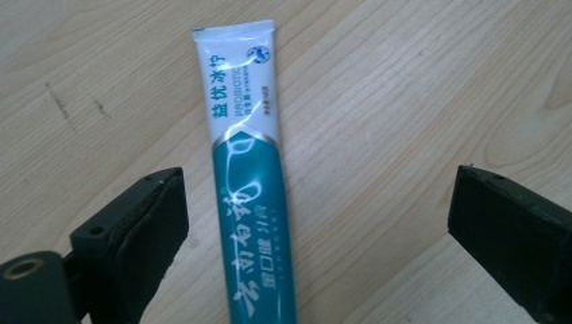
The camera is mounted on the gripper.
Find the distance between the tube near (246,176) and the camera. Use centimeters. 13.7 centimetres
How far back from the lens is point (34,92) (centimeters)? 18.3 centimetres
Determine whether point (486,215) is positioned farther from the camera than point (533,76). no
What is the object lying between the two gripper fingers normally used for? Brushing teeth
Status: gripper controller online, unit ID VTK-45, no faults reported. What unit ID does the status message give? The unit ID is VTK-45.
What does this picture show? A teal and white toothpaste tube with Chinese writing lies on a wooden surface between two black gripper fingers.
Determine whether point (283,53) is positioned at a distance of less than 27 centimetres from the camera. yes
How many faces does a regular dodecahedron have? Twelve faces
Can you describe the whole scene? A toothpaste tube, white at its flat end and teal below, lies on a light wood-grain surface. Two black gripper fingers reach in from the left and right edges, and the bottom of the tube runs out of view. The rest of the surface is bare apart from a few dark marks.
